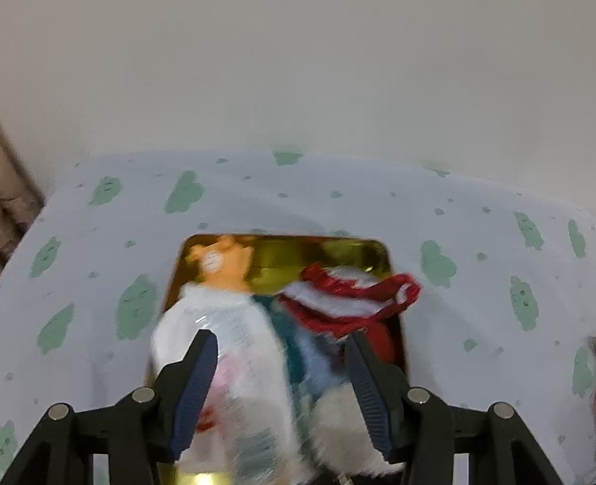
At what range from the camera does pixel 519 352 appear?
0.752 feet

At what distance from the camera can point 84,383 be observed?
0.652 ft

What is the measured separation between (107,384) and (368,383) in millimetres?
234

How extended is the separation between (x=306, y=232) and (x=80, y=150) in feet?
1.423

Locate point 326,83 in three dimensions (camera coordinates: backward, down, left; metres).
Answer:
(-0.315, -0.184, -0.035)

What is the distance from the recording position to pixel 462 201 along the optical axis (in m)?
0.352

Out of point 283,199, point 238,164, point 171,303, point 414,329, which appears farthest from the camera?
point 238,164

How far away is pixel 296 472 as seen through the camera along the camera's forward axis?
148 mm

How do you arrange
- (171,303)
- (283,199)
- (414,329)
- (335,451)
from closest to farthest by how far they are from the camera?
(335,451) → (171,303) → (414,329) → (283,199)

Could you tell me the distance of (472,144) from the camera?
0.341 m

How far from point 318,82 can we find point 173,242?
0.800 ft

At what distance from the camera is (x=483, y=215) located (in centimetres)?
34.0

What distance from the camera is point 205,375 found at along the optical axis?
0.094m

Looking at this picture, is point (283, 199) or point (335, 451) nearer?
point (335, 451)

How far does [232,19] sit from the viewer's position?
26.0 centimetres

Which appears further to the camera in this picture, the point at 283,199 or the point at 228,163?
the point at 228,163

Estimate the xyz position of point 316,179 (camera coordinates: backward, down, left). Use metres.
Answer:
(-0.364, -0.077, -0.023)

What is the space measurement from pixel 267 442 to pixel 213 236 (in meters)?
0.167

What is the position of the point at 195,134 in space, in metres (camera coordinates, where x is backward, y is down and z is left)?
(-0.386, -0.152, 0.140)

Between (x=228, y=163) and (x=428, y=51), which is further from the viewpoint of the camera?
(x=228, y=163)

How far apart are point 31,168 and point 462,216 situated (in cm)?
81.0

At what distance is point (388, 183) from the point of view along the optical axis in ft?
1.195

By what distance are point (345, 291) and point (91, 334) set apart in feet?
0.775
